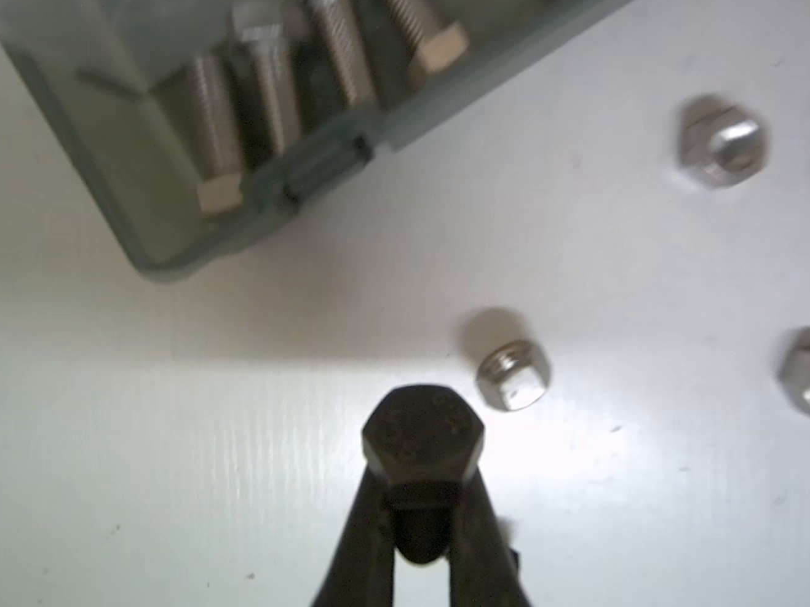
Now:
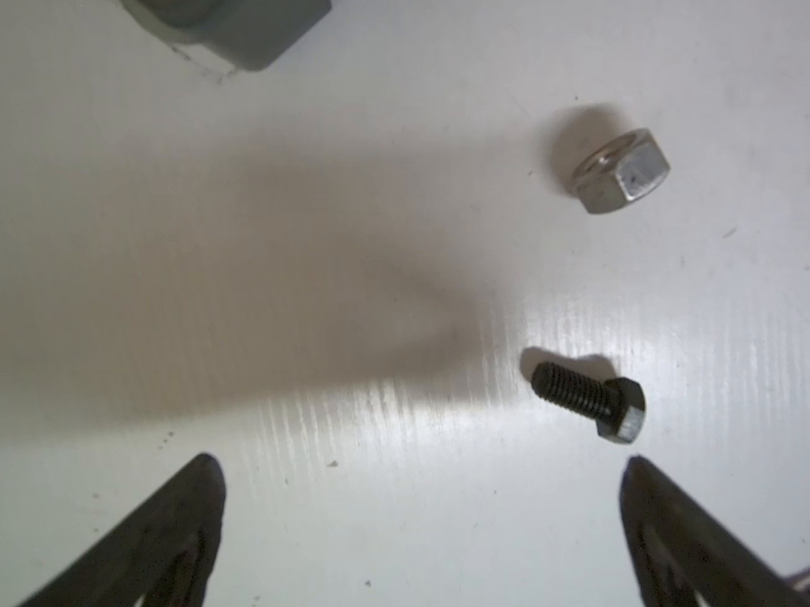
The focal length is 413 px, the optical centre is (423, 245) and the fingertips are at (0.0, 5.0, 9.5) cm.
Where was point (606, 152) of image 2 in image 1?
[510, 350]
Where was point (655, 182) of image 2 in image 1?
[532, 399]
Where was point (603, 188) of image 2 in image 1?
[492, 394]
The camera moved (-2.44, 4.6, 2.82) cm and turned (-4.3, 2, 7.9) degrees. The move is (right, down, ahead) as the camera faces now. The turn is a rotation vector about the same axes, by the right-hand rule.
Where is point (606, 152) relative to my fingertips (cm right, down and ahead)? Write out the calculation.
Match in image 1: (510, 350)
Lens distortion: small, but non-square pixels can throw off triangulation
Estimated depth ~ 12.1 cm
Right of the camera = (x - centre x) * depth / focal length = (606 - 423) * 12.1 / 413 = 5.4 cm
Down from the camera = (y - centre y) * depth / focal length = (152 - 245) * 12.1 / 413 = -2.7 cm
From the fingertips = (right, down, depth) - fingertips = (5.4, -2.7, 12.1) - (0.0, 5.0, 9.5) = (5.4, -7.7, 2.6) cm
Between the fingers? no
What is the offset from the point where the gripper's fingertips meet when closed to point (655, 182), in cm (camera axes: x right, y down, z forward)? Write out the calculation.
Match in image 1: (532, 399)
Lens distortion: small, but non-square pixels can throw off triangulation
Estimated depth ~ 10.6 cm
Right of the camera = (x - centre x) * depth / focal length = (655 - 423) * 10.6 / 413 = 6.0 cm
Down from the camera = (y - centre y) * depth / focal length = (182 - 245) * 10.6 / 413 = -1.6 cm
From the fingertips = (right, down, depth) - fingertips = (6.0, -1.6, 10.6) - (0.0, 5.0, 9.5) = (6.0, -6.6, 1.1) cm
Between the fingers? no
